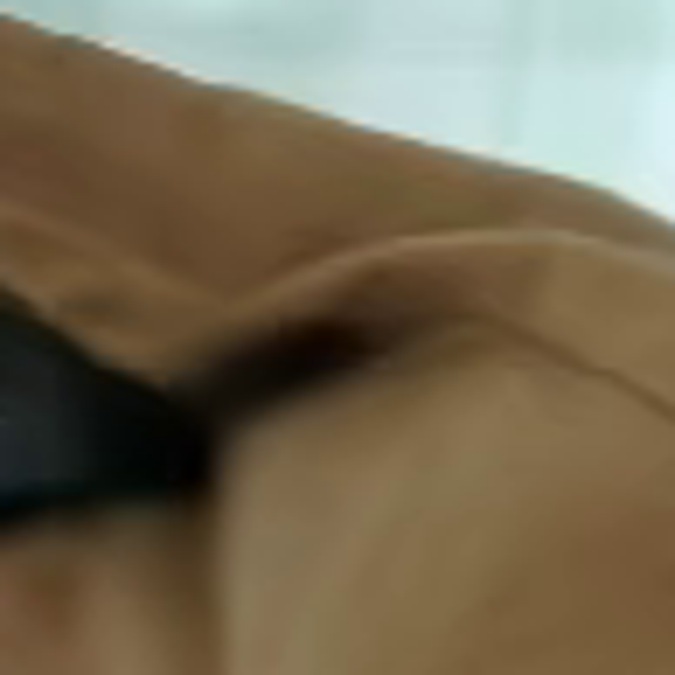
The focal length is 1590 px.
How far away from the viewer does the spot at (x=560, y=86) sit?
1) 26 cm
2) 17 cm
3) 11 cm
4) 42 cm
Answer: 4
Camera distance of the spot at (x=574, y=156)?
1) 74 cm
2) 41 cm
Answer: 2
Compute the depth of the spot at (x=504, y=142) in camera coordinates.
1) 42 cm
2) 22 cm
Answer: 1
